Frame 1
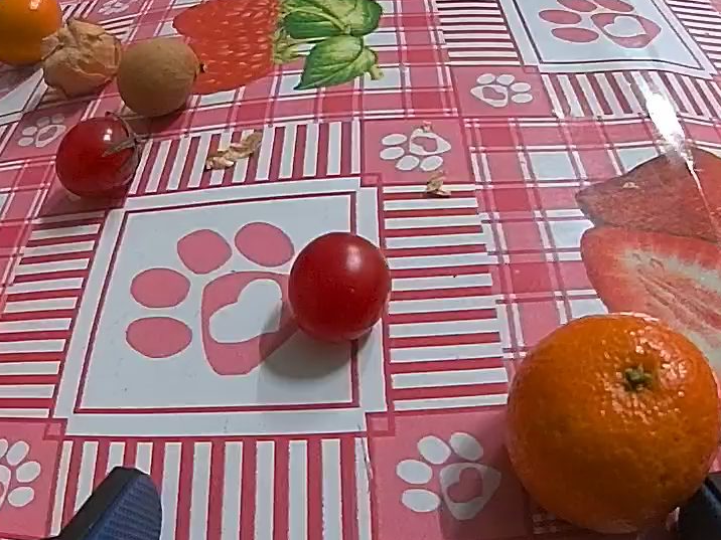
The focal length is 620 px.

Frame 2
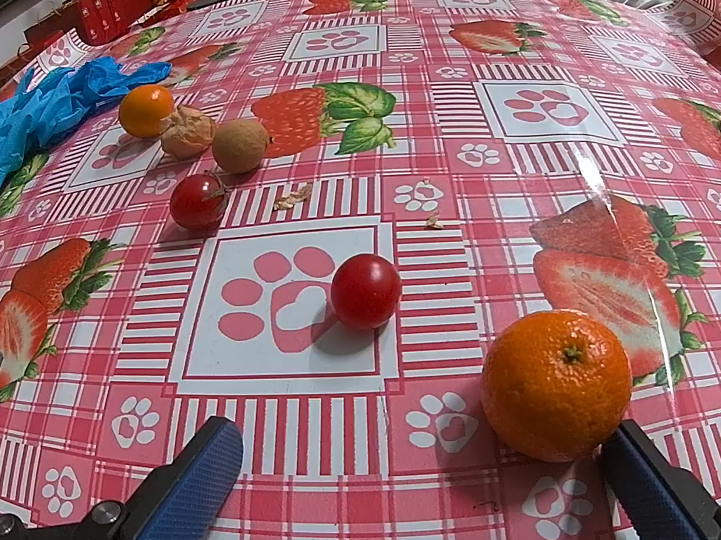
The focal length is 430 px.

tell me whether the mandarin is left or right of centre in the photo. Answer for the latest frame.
right
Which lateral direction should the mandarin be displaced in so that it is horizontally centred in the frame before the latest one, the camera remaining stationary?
left
